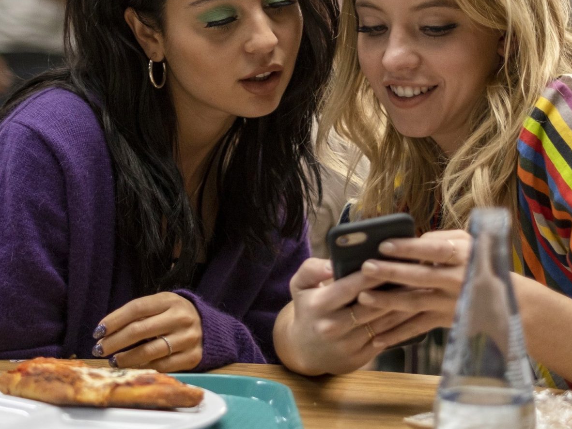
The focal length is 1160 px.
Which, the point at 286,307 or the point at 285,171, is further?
the point at 285,171

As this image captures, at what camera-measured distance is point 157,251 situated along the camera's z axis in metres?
1.79

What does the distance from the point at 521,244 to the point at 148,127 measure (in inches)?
25.1

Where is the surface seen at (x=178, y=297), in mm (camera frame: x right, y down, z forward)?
(-147, 113, 1579)

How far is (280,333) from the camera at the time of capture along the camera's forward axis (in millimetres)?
1582

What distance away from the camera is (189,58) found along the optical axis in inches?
73.1

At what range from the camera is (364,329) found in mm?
1410

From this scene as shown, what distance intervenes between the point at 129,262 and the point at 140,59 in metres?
0.36

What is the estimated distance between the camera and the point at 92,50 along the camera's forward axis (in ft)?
6.31

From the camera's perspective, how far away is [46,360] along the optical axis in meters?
1.22

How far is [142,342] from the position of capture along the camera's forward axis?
152cm

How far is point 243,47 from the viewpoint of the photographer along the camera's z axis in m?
1.83

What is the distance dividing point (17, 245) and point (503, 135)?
710 millimetres

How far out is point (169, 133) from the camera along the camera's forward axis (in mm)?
1983

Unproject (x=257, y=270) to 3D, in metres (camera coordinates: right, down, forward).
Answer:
(-0.05, 0.10, 2.03)

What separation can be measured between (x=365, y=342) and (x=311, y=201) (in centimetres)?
84

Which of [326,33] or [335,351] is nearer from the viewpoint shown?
[335,351]

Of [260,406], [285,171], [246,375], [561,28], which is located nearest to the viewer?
[260,406]

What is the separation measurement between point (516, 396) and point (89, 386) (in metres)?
0.42

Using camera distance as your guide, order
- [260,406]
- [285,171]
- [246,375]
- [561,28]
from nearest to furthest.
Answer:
[260,406] → [246,375] → [561,28] → [285,171]

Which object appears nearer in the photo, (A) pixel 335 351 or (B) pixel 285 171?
(A) pixel 335 351

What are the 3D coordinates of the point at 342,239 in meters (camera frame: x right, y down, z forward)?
(0.06, 0.03, 1.18)

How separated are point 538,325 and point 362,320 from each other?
7.9 inches
